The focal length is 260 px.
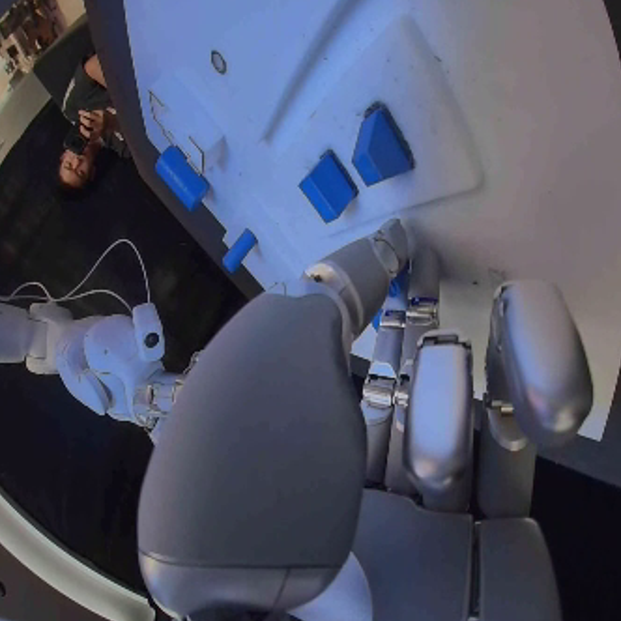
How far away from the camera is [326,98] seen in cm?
9.3

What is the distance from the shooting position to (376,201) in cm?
11.2

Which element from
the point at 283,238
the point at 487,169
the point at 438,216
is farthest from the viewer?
the point at 283,238

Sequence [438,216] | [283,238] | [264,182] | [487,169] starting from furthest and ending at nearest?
[283,238]
[264,182]
[438,216]
[487,169]

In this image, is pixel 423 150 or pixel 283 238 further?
pixel 283 238

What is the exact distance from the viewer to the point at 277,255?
25.5 centimetres

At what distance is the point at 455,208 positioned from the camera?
0.090 m

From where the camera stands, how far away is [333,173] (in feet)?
0.360

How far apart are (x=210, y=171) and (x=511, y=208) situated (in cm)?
26.2

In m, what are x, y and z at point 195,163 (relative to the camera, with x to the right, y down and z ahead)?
(-0.101, -0.103, 0.198)

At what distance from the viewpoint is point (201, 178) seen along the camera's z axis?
260mm

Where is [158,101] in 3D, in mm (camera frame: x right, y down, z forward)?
(-126, -137, 163)

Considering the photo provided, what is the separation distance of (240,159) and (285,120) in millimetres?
74

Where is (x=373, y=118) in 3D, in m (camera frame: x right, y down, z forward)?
(0.021, -0.054, 0.079)

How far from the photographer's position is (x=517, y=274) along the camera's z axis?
85 millimetres

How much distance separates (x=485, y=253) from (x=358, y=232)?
0.248 ft

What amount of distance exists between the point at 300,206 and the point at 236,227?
0.143m

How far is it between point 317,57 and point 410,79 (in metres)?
0.042

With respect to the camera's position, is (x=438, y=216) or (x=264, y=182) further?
(x=264, y=182)

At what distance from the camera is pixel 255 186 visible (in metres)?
0.200

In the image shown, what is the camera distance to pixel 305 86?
0.101 metres

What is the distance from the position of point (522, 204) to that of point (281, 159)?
0.424 feet
